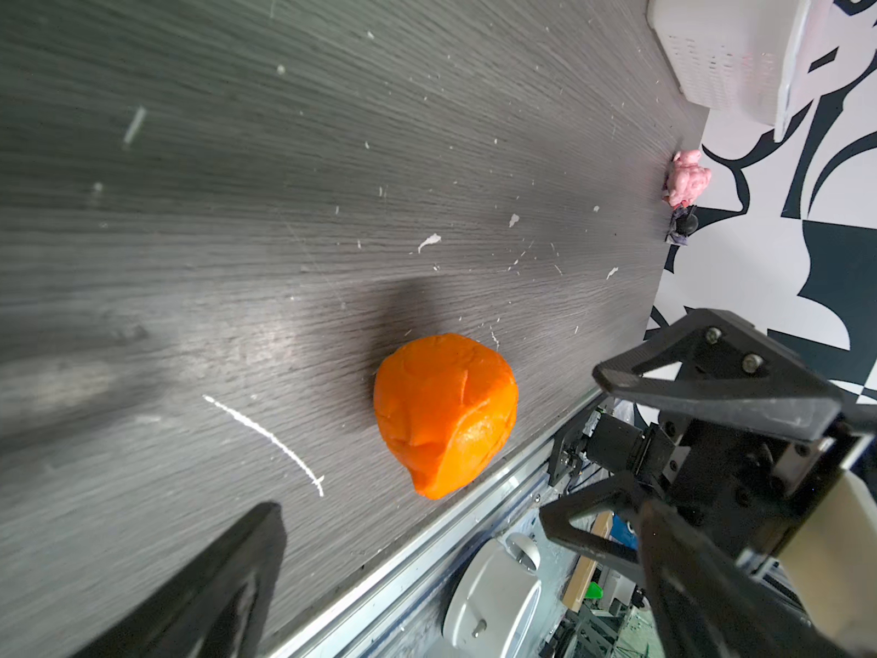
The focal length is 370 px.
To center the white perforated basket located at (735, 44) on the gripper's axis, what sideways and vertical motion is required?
20.4 centimeters to the right; 13.2 centimeters up
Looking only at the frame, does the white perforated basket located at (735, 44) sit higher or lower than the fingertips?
higher
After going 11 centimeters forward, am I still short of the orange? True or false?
false
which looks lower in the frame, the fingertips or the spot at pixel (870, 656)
the spot at pixel (870, 656)
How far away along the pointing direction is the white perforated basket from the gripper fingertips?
25.5 centimeters
